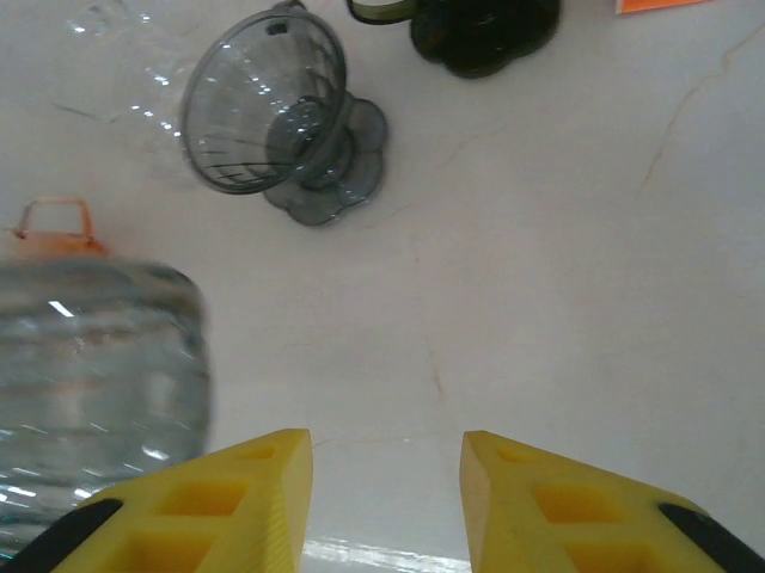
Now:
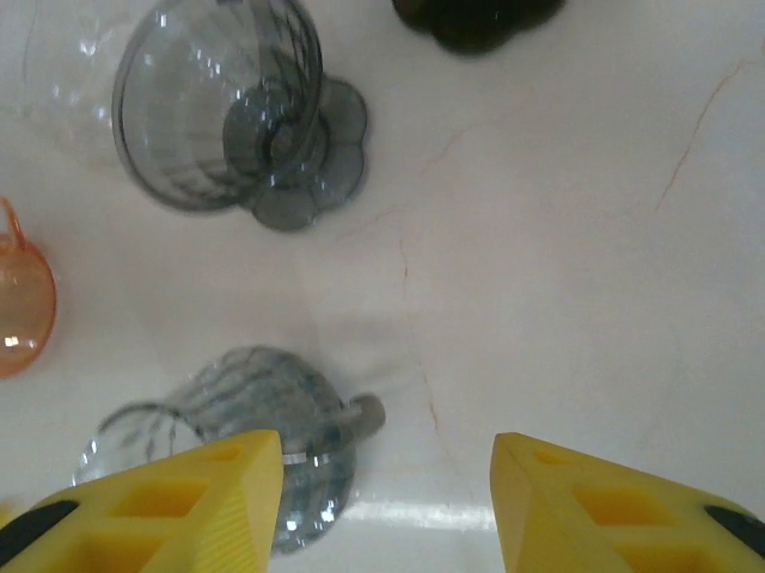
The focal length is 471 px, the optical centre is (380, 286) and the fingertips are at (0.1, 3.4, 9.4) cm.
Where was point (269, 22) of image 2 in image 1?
[308, 49]
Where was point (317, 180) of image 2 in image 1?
[343, 184]
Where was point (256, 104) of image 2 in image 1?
[295, 119]
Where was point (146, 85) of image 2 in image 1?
[208, 100]
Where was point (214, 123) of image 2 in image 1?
[260, 133]
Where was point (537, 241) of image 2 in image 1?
[532, 232]
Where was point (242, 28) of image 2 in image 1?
[286, 54]
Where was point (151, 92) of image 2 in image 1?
[211, 106]
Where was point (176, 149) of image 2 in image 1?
[227, 151]
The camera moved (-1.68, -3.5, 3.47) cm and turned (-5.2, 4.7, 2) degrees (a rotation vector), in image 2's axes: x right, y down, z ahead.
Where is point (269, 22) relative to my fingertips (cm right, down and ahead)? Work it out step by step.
Match in image 1: (308, 49)
Lens distortion: small
With the camera's turn undone = (308, 49) rotated by (5.2, -4.7, -2) degrees = (253, -9)
Parallax in y = -9 - 22 = -31 px
Pixels from centre = -9 - 286 = -295 px
Depth = (focal length × move down - pixels from centre × move ahead) / parallax = (471 × (-3.5) - (-295) × 3.47) / (-31) = (-1648.5 - (-1023.65)) / (-31) = -624.85 / (-31) = 20.2 cm
Right of the camera = (x - centre x) × depth / focal length = (269 - 380) × 20.2 / 471 = -4.8 cm
Down from the camera = (y - centre y) × depth / focal length = (22 - 286) × 20.2 / 471 = -11.3 cm
Offset = (right, down, depth) - fingertips = (-4.8, -11.3, 20.2) - (0.1, 3.4, 9.4) = (-4.9, -14.7, 10.8) cm
Would the fingertips close on that exact spot? no
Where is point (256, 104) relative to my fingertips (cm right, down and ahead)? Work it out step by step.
Match in image 1: (295, 119)
Lens distortion: small
With the camera's turn undone = (295, 119) rotated by (5.2, -4.7, -2) degrees = (243, 69)
Parallax in y = 69 - 104 = -35 px
Pixels from centre = 69 - 286 = -217 px
Depth = (focal length × move down - pixels from centre × move ahead) / parallax = (471 × (-3.5) - (-217) × 3.47) / (-35) = (-1648.5 - (-752.99)) / (-35) = -895.51 / (-35) = 25.6 cm
Right of the camera = (x - centre x) × depth / focal length = (256 - 380) × 25.6 / 471 = -6.7 cm
Down from the camera = (y - centre y) × depth / focal length = (104 - 286) × 25.6 / 471 = -9.9 cm
Offset = (right, down, depth) - fingertips = (-6.7, -9.9, 25.6) - (0.1, 3.4, 9.4) = (-6.8, -13.3, 16.2) cm
Would the fingertips close on that exact spot? no
